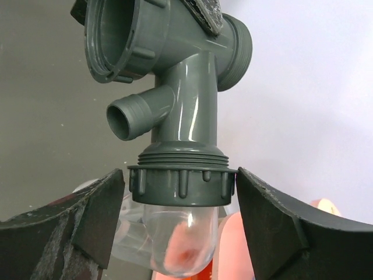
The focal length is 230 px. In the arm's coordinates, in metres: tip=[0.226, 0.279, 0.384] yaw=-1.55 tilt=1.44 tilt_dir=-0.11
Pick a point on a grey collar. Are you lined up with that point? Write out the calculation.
Grey collar: at (182, 187)
Spot straight below the gripper: (180, 172)
Error right in the image ≈ -0.017 m
Error up in the image ≈ -0.018 m
Image right, in the arm's axes = (cos(yaw), sin(yaw)) = (cos(-1.55), sin(-1.55)) = (0.021, -1.000)
Image up, in the arm's axes = (-sin(yaw), cos(yaw)) = (1.000, 0.021)
Move = error right × image right + error up × image up = -0.017 × (0.021, -1.000) + (-0.018) × (1.000, 0.021) = (-0.018, 0.017) m
Target = tip + move = (0.226, 0.279) + (-0.018, 0.017) = (0.208, 0.296) m
Distance to move = √((-0.018)² + 0.017²) = 0.025 m
Lined up (within 0.02 m)? 0.025 ≥ 0.02, so no
